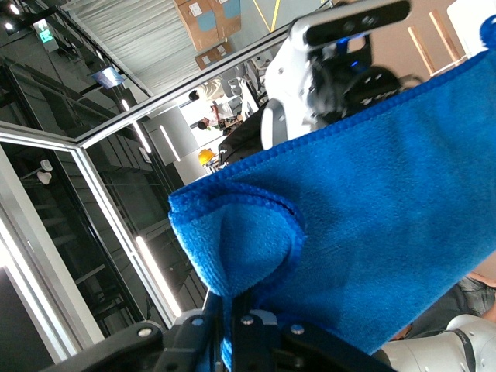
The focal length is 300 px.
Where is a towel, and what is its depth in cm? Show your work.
Pixel: (349, 225)
Edges: (334, 124), (433, 302)
Apparent size = √((433 − 334)² + (302 − 124)²) = 204 px
True size ≈ 12.2 cm
Depth = focal length × true size / apparent size = 300 × 12.2 / 204 = 17.9 cm
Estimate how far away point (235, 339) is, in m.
0.100
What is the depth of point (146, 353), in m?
0.103
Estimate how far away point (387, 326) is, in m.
0.158
